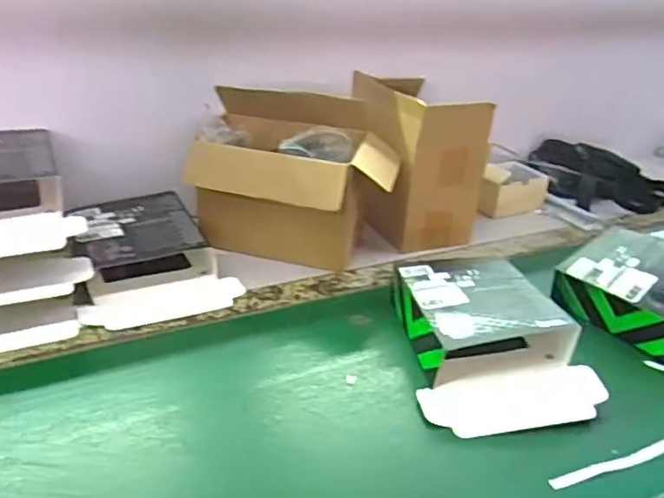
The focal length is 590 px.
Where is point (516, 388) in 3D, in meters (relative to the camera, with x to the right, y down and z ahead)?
(0.200, 0.152, 0.644)

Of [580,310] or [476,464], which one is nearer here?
[476,464]

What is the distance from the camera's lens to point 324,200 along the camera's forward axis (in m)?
0.795

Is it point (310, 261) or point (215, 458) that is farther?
point (310, 261)

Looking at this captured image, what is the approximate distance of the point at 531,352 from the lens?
70.3cm

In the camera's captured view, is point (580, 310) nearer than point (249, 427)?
No

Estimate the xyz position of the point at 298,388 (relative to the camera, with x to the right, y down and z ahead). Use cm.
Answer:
(-3.6, 15.0, 63.6)

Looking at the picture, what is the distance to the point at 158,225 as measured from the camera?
83.3 cm

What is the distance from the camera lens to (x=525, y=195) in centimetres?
110.0

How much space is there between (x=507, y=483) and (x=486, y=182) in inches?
23.62

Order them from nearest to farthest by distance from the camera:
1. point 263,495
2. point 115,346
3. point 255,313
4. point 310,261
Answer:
point 263,495 → point 115,346 → point 255,313 → point 310,261

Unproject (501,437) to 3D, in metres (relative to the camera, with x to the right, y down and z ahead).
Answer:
(0.170, 0.189, 0.596)

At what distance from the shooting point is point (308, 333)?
73.3 cm

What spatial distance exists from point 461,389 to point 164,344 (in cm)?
33.8

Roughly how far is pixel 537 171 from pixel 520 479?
2.302 feet

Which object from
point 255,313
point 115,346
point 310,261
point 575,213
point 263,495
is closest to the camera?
point 263,495

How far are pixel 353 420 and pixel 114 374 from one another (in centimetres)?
26.0

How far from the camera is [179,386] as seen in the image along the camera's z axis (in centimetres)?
62.3

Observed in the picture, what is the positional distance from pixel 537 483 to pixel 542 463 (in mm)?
26

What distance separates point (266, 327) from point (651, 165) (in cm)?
110.0

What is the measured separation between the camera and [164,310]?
0.737 m

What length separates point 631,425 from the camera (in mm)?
620

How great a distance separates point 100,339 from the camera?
2.260 feet
